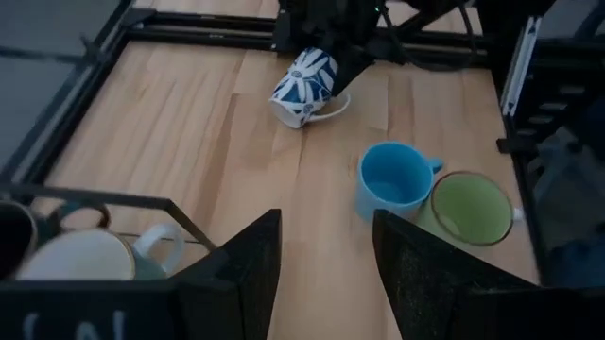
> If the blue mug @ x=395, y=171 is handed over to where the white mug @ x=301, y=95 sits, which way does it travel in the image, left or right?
left
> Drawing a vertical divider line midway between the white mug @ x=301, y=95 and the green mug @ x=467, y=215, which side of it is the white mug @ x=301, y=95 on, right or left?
left
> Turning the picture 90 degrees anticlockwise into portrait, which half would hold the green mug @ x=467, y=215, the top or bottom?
top
